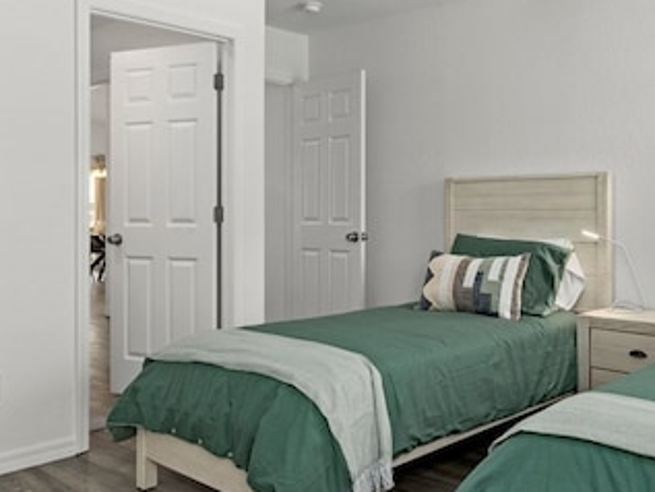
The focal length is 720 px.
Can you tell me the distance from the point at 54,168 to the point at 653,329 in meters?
2.82

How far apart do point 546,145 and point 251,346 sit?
7.14 ft

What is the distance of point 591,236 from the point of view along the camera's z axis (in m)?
3.70

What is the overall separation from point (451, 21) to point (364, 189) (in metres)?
1.23

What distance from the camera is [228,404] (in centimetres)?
262

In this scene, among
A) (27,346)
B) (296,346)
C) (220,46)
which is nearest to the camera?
(296,346)

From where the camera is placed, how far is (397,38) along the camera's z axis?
4.83 meters

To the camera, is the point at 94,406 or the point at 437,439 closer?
the point at 437,439

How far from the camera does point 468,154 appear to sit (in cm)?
444

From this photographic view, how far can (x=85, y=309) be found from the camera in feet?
11.9

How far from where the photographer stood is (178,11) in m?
3.91

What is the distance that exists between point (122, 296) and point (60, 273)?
3.77 feet

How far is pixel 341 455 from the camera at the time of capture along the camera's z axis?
7.68ft

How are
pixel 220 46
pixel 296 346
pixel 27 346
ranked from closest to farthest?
pixel 296 346 → pixel 27 346 → pixel 220 46

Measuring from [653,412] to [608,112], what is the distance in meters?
2.40

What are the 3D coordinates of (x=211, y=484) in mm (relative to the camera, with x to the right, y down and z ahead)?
(-401, 859, 2723)

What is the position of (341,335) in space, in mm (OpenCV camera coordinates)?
(68, 362, 2951)

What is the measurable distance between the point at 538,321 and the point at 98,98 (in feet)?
22.5

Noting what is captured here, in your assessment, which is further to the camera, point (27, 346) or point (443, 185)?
point (443, 185)

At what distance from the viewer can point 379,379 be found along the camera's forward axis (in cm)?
255

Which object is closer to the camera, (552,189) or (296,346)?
(296,346)

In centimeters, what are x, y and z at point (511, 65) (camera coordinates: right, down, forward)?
(110, -108, 416)

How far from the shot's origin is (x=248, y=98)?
4.24m
